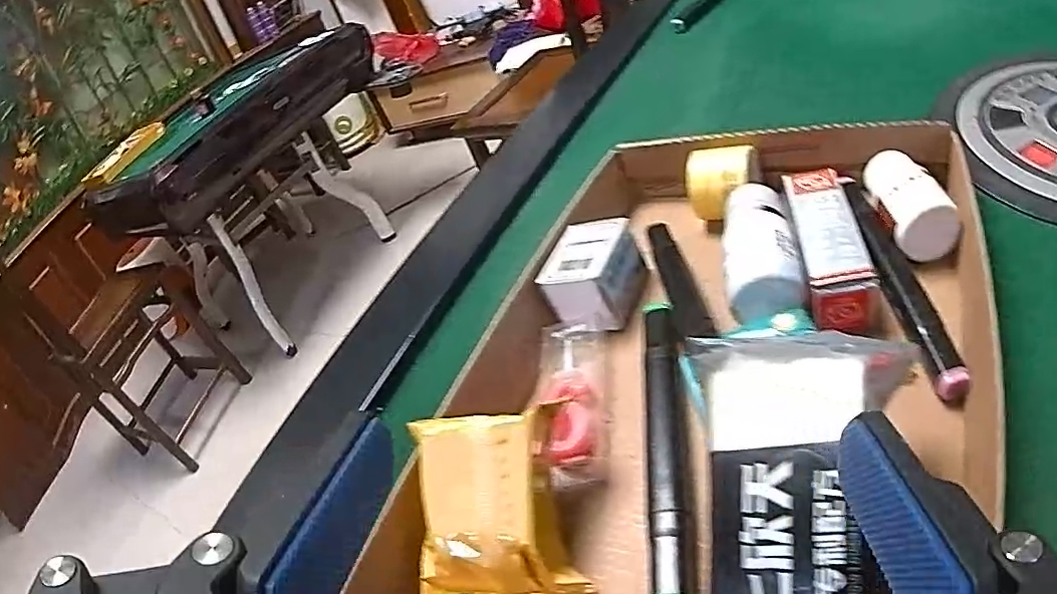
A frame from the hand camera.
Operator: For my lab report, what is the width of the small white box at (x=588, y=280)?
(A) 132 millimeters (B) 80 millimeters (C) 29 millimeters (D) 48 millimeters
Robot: D
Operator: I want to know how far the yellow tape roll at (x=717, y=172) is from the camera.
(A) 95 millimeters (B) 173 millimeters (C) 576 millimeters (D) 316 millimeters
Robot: D
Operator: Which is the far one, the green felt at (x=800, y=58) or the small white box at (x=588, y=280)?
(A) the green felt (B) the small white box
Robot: A
